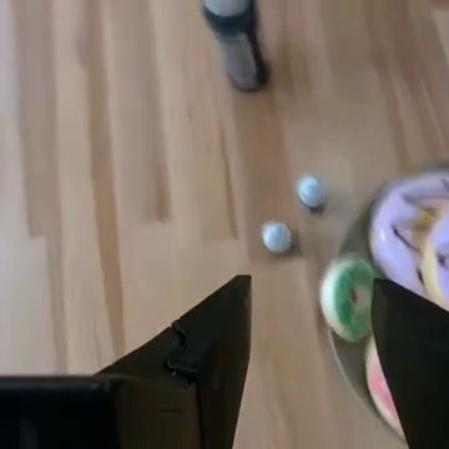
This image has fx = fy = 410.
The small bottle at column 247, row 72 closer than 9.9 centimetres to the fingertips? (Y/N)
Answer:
N
